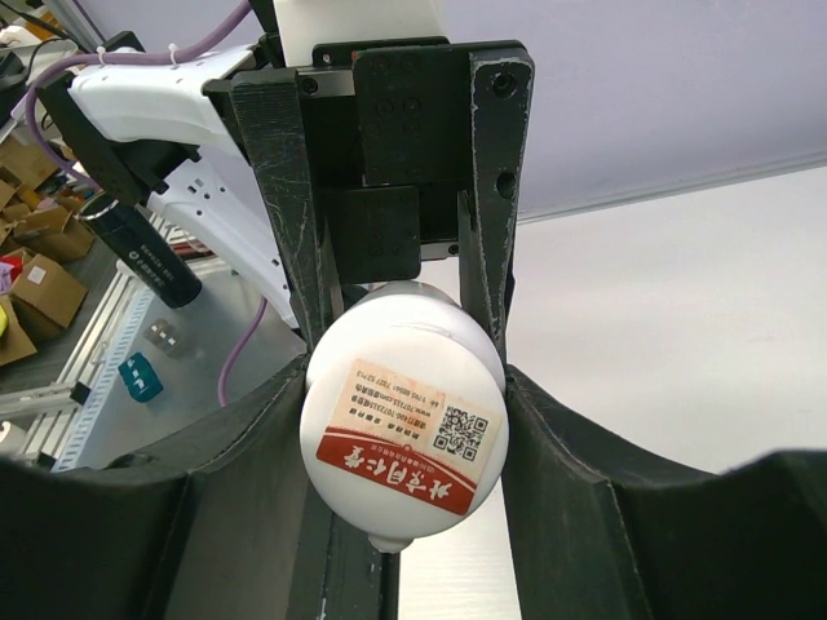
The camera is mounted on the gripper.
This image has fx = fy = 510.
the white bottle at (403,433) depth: 94 millimetres.
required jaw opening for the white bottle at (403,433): 51 millimetres.
